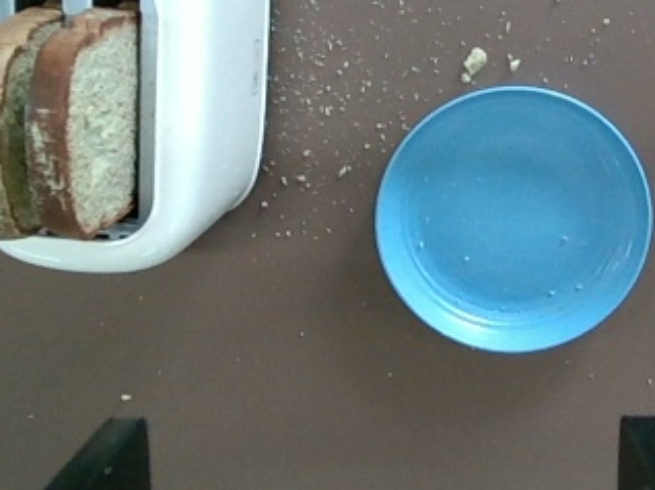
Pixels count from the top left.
Edge to edge, the blue plate seen at [515, 215] spans 20 cm.
The slice seen at [85, 81] appears at a camera distance of 36 cm.
